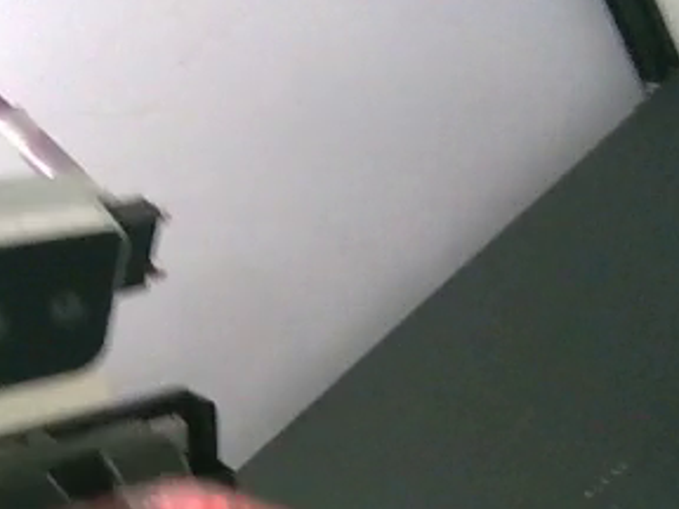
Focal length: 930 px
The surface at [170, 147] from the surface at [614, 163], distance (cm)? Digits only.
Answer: 36.1
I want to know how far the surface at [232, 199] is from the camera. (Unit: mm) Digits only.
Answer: 754
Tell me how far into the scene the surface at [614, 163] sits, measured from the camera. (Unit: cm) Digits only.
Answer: 80.1
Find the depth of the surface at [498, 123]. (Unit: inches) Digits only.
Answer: 33.1
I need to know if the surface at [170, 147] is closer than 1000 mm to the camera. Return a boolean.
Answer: true
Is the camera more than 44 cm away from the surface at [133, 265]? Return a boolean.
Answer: false
